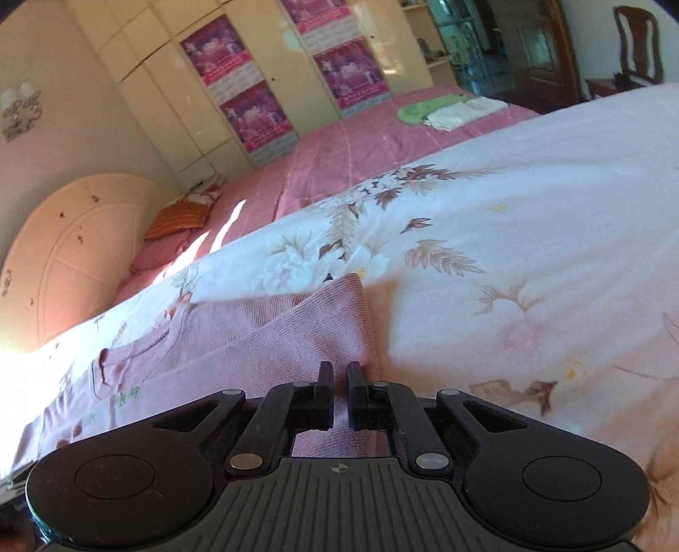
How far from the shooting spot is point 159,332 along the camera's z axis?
0.938 feet

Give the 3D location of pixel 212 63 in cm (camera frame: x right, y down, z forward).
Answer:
(-90.9, -163.8, 168.7)

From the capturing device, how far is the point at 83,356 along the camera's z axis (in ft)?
1.19

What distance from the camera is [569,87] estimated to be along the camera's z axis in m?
1.68

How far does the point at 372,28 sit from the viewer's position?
5.344 ft

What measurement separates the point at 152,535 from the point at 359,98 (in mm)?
2437

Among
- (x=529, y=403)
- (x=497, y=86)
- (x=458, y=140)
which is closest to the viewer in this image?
(x=529, y=403)

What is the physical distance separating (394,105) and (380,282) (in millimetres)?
1601

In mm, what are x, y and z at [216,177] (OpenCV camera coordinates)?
(-956, -891, 2201)

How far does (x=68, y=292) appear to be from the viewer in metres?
1.05

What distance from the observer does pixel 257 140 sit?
2.14 metres

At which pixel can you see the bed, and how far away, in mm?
(531, 204), 180 mm

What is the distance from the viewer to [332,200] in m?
0.30

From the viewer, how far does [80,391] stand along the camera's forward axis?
295 mm

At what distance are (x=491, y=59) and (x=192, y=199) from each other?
441.6 centimetres

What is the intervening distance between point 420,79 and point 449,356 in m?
2.44

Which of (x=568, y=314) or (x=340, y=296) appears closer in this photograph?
(x=568, y=314)

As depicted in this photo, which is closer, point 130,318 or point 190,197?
point 130,318
